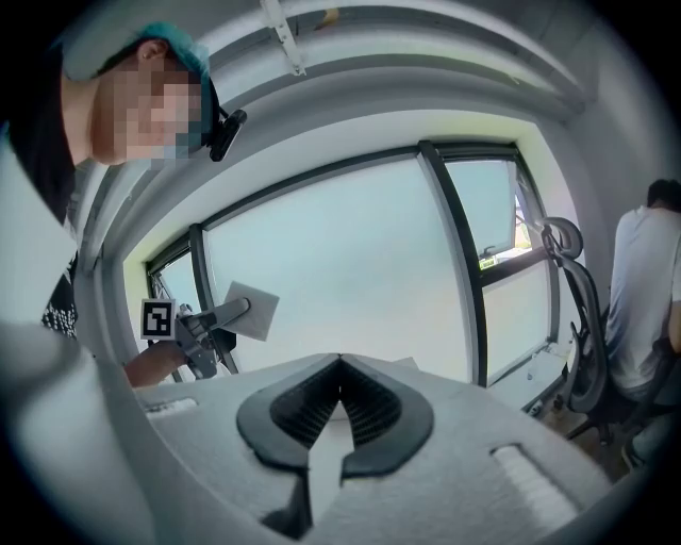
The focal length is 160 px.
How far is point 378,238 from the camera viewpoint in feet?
2.948

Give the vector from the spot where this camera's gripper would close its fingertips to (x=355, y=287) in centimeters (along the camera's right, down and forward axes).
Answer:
(8.6, 3.1, 80.6)

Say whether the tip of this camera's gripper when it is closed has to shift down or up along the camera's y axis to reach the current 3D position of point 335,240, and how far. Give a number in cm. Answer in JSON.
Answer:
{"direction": "up", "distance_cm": 24.6}

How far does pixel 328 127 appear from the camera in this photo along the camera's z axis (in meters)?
0.569

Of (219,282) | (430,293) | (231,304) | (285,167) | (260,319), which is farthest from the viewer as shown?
(219,282)

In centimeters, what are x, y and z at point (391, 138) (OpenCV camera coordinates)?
(27.0, -74.3, 71.9)

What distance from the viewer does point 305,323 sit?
0.943 meters

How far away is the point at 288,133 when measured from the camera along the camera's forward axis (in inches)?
22.55

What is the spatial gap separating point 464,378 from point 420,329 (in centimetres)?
55.7

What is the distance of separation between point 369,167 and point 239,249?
3.291 feet

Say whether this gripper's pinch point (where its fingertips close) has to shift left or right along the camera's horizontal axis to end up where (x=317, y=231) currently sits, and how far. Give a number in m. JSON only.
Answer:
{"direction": "left", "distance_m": 0.138}

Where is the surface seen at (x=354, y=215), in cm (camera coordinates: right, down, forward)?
(7.5, -33.8, 91.0)

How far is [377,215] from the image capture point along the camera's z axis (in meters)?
0.898

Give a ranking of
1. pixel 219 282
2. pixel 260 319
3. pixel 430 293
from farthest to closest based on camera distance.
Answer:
pixel 219 282 > pixel 430 293 > pixel 260 319

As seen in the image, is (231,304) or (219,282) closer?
(231,304)

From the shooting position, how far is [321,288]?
93.1 centimetres

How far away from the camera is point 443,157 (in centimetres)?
77.4

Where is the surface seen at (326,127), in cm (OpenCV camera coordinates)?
(-7.0, -64.5, 56.6)

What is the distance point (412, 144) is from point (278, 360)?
162.7 centimetres

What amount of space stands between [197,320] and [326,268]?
0.746 meters

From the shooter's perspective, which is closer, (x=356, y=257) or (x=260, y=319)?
(x=260, y=319)

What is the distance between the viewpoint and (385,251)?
895 millimetres

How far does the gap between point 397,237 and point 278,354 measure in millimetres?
1056

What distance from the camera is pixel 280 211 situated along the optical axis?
0.953 metres

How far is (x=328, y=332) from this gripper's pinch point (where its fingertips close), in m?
0.882

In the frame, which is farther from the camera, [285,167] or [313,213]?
[313,213]

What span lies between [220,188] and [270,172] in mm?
300
